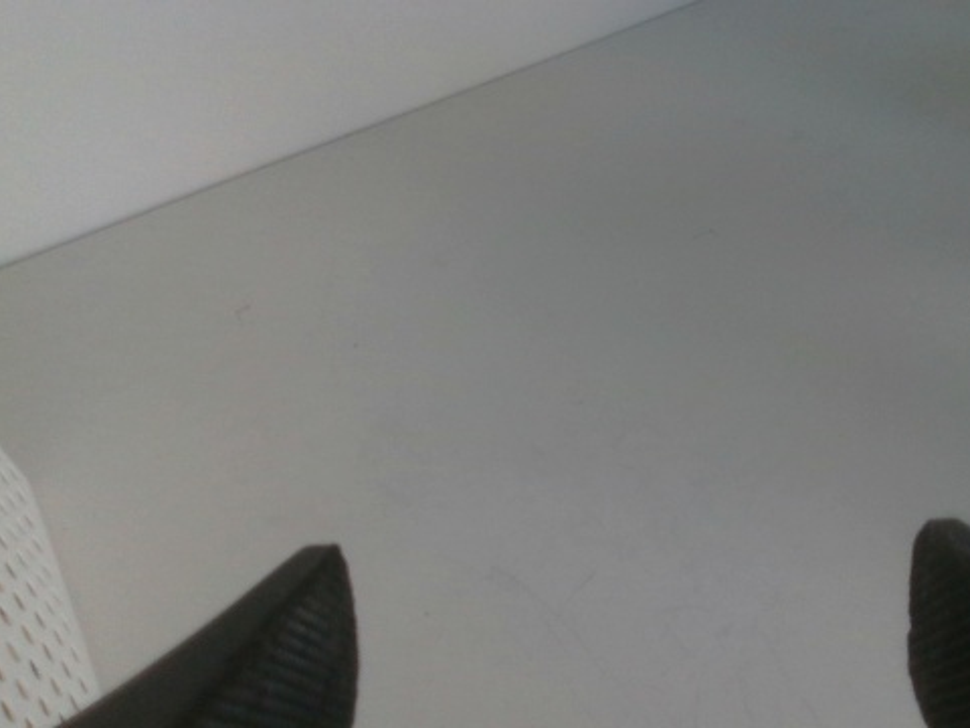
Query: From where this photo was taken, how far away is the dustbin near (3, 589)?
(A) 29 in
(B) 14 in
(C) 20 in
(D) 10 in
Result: B
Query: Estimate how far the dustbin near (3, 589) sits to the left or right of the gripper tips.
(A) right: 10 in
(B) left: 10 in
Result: B
